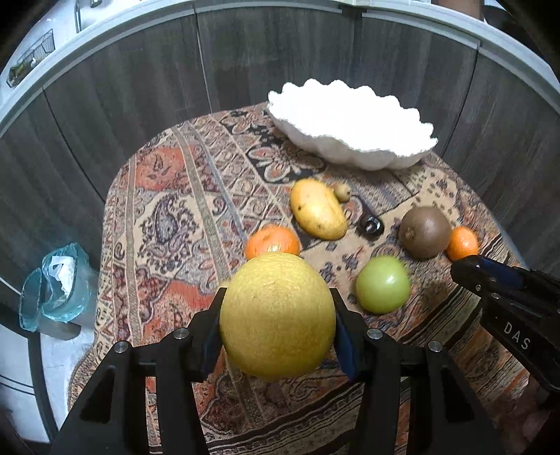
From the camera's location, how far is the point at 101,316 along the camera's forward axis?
16.5cm

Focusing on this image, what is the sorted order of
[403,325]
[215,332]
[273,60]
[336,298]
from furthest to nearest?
[273,60] → [403,325] → [336,298] → [215,332]

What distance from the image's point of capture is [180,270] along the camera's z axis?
200mm

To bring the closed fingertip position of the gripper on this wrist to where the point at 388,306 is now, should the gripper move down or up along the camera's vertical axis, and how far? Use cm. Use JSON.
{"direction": "down", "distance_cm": 2.0}

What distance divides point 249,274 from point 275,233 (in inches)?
3.76

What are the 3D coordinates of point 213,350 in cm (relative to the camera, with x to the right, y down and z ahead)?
(-2.6, 4.5, 7.5)

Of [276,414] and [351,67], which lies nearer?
[276,414]

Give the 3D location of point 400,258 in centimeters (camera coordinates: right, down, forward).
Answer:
(13.3, 2.3, 20.5)

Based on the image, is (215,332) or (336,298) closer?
(215,332)

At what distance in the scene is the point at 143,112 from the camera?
382mm

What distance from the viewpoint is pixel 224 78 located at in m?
0.415

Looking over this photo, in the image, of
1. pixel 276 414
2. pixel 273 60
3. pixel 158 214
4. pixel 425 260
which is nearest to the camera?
pixel 276 414

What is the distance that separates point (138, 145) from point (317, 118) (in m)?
0.448

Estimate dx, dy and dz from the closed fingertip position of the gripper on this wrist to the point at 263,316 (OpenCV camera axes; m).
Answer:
(-0.005, -0.005, -0.053)

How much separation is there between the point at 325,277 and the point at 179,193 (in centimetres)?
21.3

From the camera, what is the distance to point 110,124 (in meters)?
0.352

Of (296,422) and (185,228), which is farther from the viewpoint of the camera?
(185,228)

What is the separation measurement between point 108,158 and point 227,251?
499mm

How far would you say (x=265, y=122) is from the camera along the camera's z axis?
0.374 m

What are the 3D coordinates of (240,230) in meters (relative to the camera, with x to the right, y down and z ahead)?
(-0.040, -0.007, 0.229)

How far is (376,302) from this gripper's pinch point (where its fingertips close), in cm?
8.2

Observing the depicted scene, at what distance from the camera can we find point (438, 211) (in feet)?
0.601

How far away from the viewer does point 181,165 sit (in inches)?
11.96

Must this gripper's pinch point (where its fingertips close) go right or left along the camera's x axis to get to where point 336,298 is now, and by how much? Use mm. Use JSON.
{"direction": "right", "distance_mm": 30}

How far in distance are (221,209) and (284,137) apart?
0.181 m

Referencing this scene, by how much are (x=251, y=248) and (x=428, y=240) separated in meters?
0.172

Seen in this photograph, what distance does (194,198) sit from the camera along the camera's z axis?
0.259 metres
